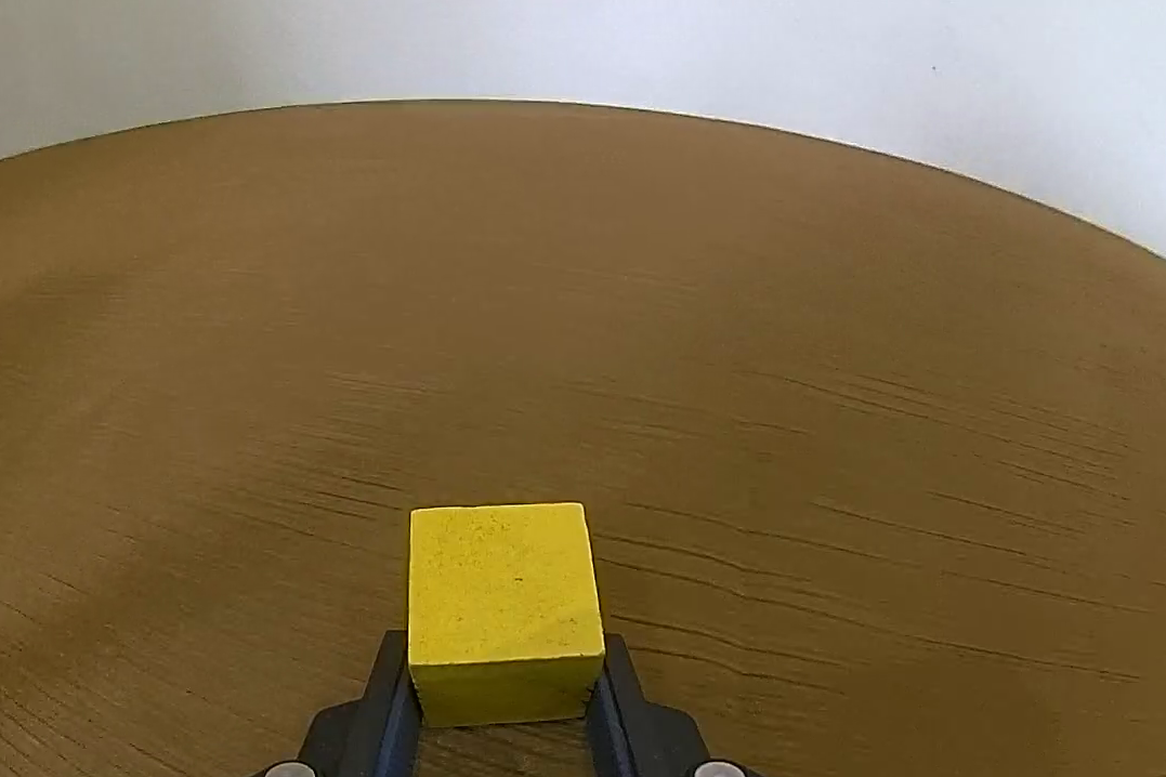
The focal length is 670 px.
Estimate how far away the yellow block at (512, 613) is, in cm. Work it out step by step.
True span: about 3.2 cm
Opposite edges: (407, 620), (599, 608)
Apparent span = sqrt((599 - 407)^2 + (620 - 608)^2) = 192 px
Depth = focal length * true span / apparent span = 670 * 3.2 / 192 = 11.2 cm
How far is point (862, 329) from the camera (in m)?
0.223
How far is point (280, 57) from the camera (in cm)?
38.9
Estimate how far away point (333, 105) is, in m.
0.413
